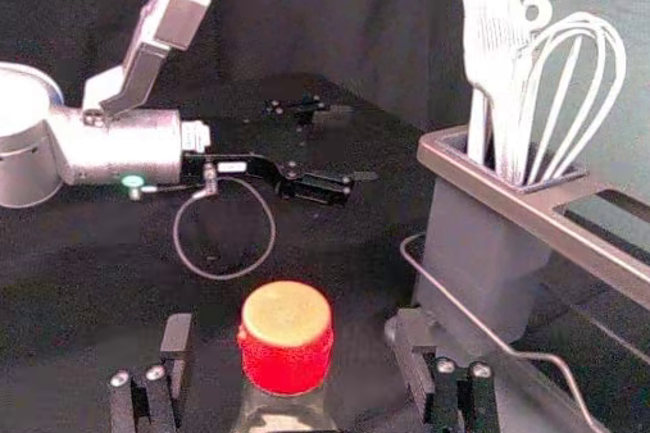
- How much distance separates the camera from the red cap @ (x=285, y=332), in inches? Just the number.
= 6.0
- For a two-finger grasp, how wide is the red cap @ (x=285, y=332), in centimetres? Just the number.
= 3.0
